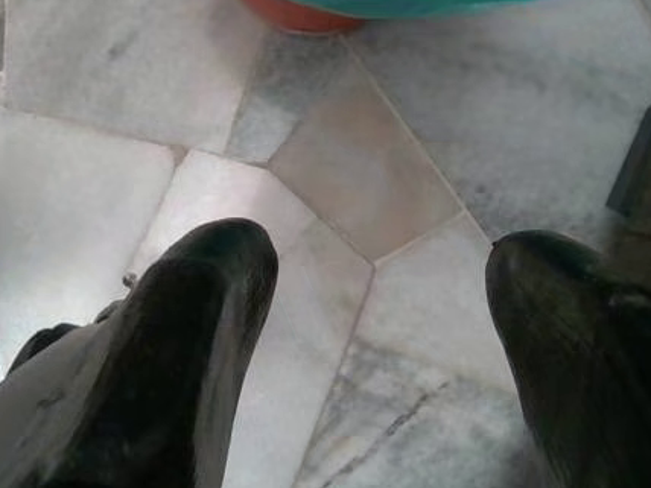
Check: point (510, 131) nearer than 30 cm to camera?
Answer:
no
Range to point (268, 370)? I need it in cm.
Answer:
65.5
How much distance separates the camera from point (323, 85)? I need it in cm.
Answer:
63.2
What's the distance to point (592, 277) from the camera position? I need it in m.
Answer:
0.075
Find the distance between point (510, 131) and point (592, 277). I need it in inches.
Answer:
24.0
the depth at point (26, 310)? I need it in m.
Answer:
0.625
